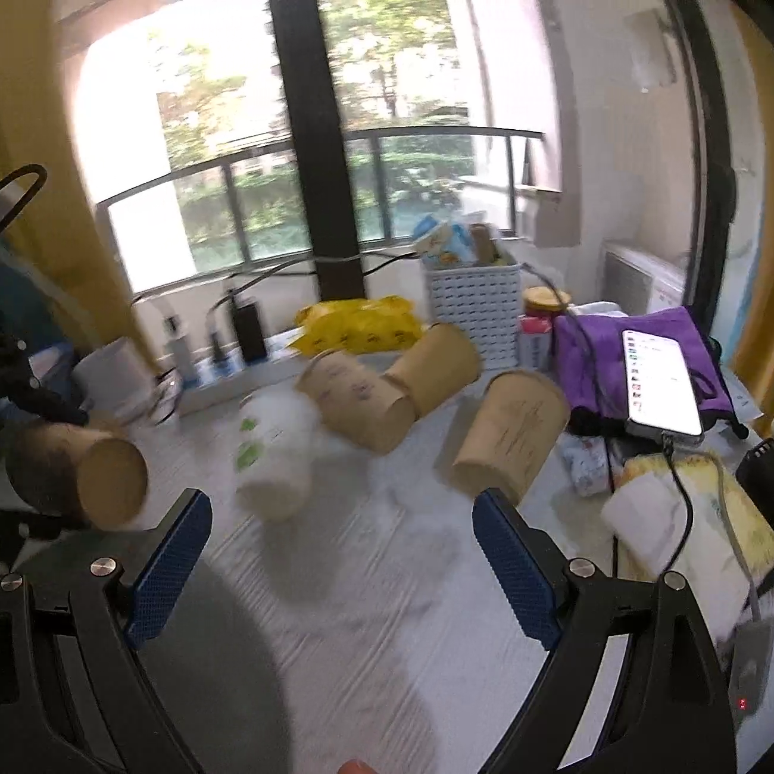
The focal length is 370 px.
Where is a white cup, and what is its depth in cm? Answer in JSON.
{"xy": [276, 453], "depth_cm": 24.6}
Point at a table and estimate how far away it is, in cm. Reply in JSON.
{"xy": [377, 596], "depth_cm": 20.0}
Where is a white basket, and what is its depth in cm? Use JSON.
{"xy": [473, 298], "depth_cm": 32.9}
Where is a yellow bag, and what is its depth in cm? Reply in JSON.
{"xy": [359, 328], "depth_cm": 37.7}
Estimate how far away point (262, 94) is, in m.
1.32
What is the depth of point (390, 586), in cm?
20.4
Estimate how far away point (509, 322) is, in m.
0.34
